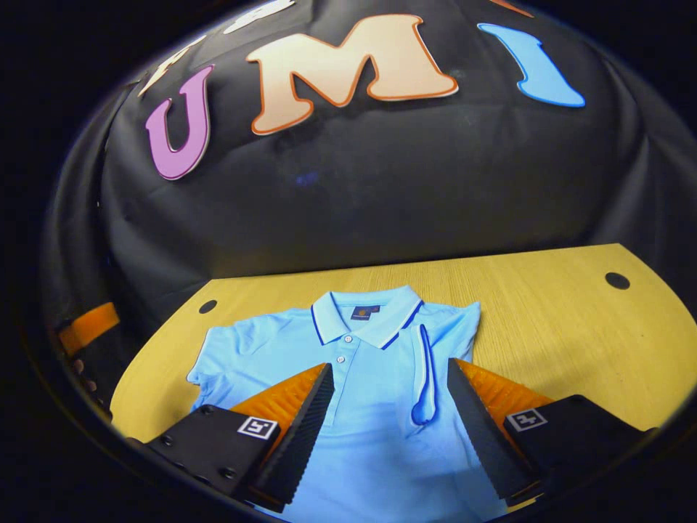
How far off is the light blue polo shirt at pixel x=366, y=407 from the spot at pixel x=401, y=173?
Roughly 36.5 centimeters.
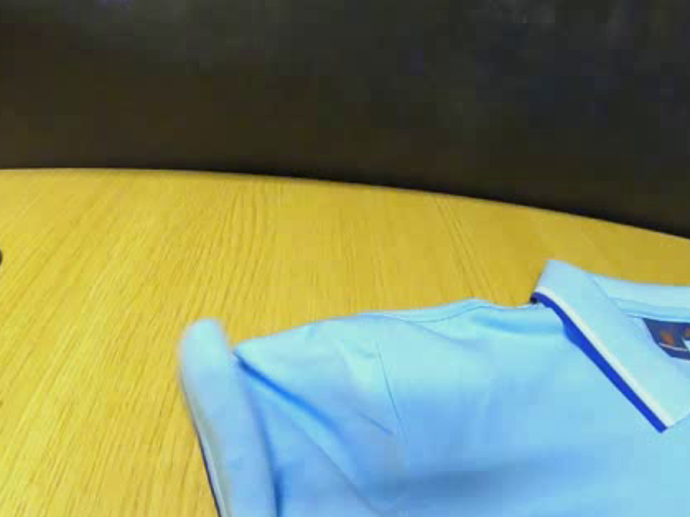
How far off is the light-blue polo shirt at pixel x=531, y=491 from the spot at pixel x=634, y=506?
Roughly 4.6 centimeters.
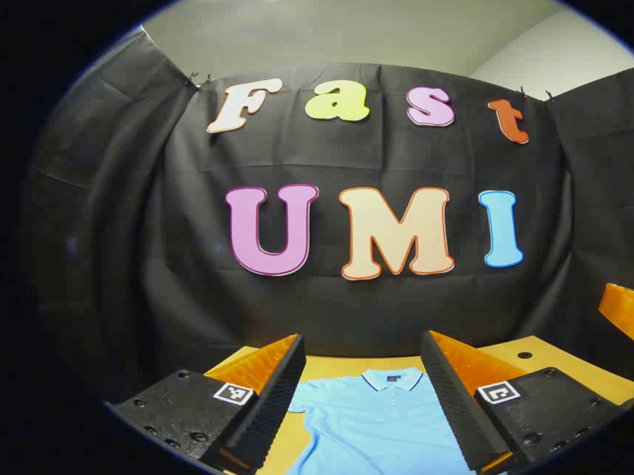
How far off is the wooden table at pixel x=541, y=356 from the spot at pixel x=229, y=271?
Roughly 103.3 centimeters.
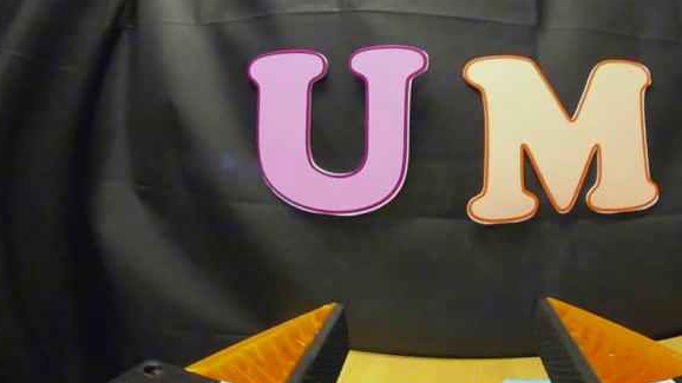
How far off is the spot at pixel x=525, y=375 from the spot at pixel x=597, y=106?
Roughly 53.2 centimeters.
